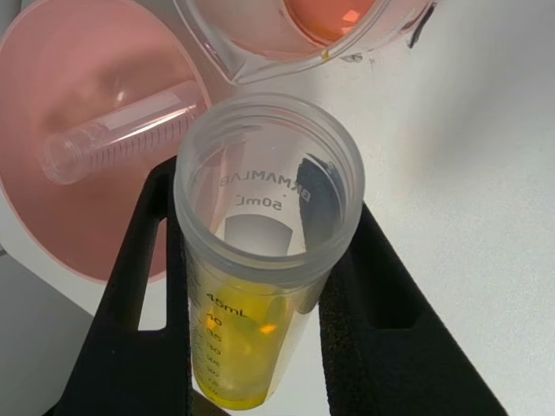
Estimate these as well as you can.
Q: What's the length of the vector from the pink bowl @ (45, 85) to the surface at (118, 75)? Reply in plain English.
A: They're about 1.7 in apart.
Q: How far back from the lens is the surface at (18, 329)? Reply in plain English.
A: The camera is 20.8 in from the surface at (18, 329).
